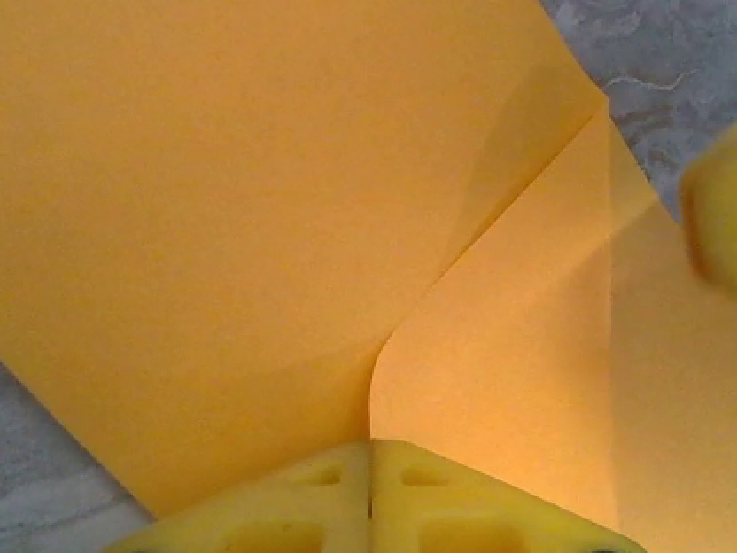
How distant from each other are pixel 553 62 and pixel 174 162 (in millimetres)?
69

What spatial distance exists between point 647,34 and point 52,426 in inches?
4.82

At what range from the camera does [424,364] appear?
103 millimetres

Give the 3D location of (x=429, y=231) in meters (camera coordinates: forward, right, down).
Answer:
(0.105, 0.009, -0.007)

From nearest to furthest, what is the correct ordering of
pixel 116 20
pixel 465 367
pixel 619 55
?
1. pixel 116 20
2. pixel 465 367
3. pixel 619 55

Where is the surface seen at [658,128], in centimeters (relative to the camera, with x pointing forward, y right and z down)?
(13.3, 5.6, -2.9)

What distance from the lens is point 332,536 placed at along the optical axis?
6.9 cm

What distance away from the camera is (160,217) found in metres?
0.08

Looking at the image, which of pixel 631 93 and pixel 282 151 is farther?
pixel 631 93

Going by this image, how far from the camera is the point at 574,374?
4.65 inches

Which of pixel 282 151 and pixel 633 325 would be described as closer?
pixel 282 151

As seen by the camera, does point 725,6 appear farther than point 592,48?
Yes

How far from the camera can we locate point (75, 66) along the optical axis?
0.08 metres

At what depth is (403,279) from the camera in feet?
0.34

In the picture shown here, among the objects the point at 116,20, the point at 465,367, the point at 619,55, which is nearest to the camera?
the point at 116,20

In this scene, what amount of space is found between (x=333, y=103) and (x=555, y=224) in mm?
44

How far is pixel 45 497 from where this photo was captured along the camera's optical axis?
0.256 feet

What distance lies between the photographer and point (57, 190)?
0.257 feet

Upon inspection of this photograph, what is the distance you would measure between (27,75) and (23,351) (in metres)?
0.03

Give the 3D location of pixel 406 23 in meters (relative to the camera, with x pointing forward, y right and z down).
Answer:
(0.103, 0.006, -0.038)

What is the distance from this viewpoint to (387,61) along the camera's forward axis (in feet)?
0.33
